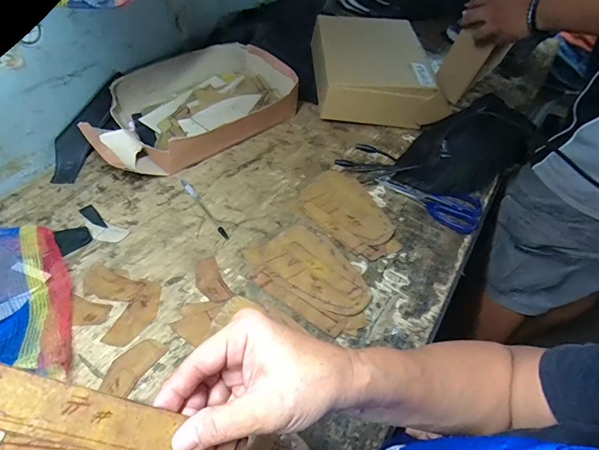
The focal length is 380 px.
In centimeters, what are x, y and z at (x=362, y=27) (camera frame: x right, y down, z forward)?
(12.5, -39.0, 76.0)

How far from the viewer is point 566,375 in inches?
10.18

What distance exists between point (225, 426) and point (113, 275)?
1.167ft

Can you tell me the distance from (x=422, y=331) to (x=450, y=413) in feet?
0.656

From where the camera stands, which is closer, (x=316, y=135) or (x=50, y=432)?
(x=50, y=432)

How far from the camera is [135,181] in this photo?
0.609 m

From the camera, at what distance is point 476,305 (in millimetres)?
901

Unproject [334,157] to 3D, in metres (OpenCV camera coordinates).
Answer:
(0.062, -0.121, 0.683)

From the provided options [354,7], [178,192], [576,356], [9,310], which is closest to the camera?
[576,356]

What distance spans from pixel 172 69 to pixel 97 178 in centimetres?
24.6

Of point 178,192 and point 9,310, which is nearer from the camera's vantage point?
point 9,310

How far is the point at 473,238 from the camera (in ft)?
1.895

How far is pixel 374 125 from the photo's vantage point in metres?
0.745

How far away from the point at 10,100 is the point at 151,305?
0.357 m

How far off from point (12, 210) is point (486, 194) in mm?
743

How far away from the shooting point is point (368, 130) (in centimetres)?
73.7

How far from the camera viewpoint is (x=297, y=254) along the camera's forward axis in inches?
20.90

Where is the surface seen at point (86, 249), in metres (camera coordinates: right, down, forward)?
(-0.287, 0.033, 0.518)

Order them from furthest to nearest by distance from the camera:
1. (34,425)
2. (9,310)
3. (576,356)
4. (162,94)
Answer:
(162,94)
(9,310)
(576,356)
(34,425)

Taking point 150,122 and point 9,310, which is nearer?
point 9,310

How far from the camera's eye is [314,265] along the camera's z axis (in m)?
0.526

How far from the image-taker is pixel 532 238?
732 mm

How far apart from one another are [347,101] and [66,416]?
0.631m
